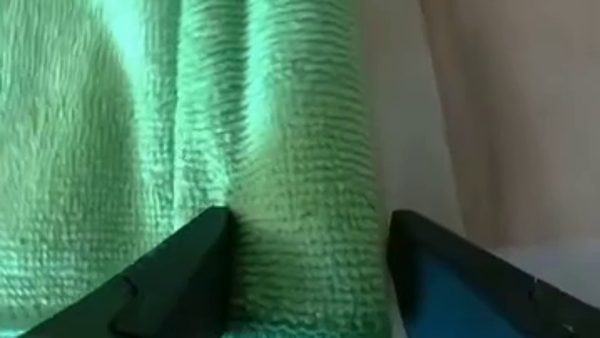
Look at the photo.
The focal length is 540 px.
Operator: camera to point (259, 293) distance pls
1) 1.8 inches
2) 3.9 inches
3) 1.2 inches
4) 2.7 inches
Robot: 2)
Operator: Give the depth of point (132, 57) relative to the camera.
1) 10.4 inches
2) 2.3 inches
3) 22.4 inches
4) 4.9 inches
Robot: 4)
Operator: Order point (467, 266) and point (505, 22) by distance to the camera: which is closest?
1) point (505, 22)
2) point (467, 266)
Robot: 2)
